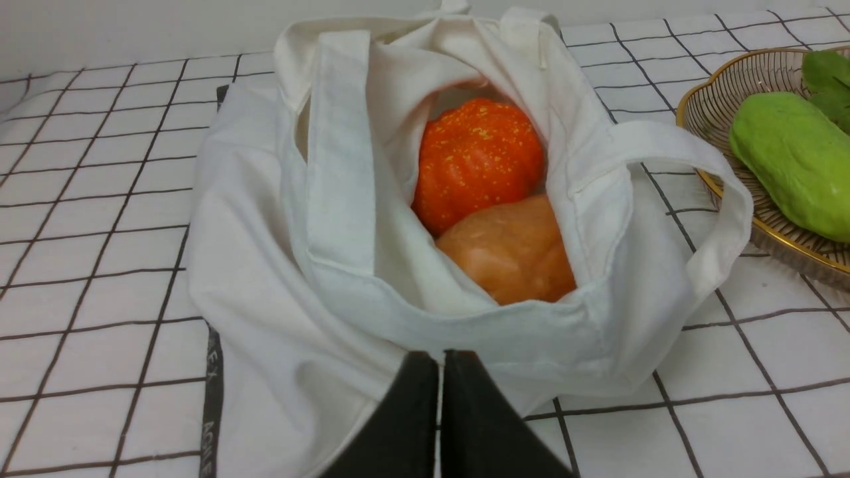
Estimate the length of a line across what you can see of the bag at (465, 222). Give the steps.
True span ~ 22.8 cm
Endpoints: (188, 268), (736, 178)
Span in pixels = sqrt((736 - 188)**2 + (268 - 178)**2) = 555 px
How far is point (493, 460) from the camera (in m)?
0.077
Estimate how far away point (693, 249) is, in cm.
32.8
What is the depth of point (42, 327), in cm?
30.7
